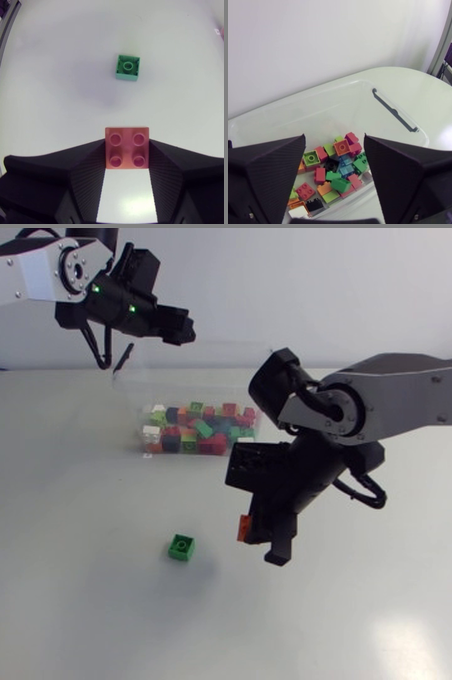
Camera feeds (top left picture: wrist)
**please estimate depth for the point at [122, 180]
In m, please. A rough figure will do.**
0.19 meters

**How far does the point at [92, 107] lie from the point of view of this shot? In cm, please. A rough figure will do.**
21 centimeters

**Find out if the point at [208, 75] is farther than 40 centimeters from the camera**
nope

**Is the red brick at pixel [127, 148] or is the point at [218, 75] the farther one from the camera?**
the point at [218, 75]

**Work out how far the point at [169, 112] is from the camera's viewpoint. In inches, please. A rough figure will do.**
8 inches

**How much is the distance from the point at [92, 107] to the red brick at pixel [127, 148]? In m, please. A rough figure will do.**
0.12 meters

